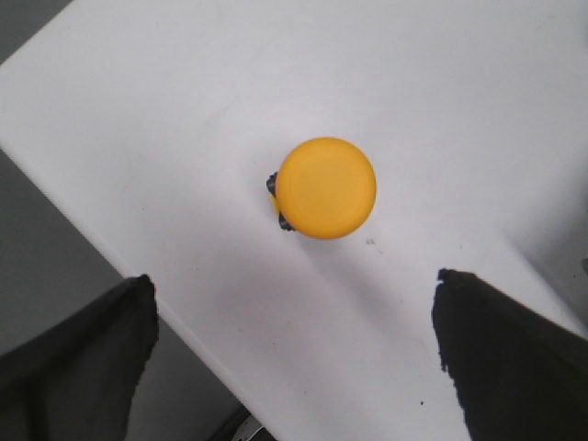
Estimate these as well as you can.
Input: How wide does the hand have to open to take the yellow button in centimetres? Leave out the unit.
Output: 3.8
Input: How far off is the yellow button from whoever took this picture in centimetres? Leave out the unit.
Output: 16.7
